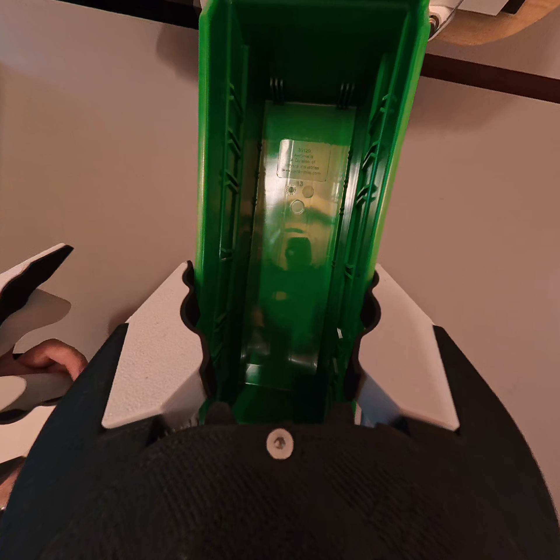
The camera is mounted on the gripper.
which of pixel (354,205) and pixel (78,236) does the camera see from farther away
pixel (78,236)
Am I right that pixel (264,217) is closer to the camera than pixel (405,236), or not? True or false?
true
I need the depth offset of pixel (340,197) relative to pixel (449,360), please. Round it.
11 cm
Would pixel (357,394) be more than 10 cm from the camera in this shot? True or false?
false
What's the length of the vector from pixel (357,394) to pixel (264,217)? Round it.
15 cm
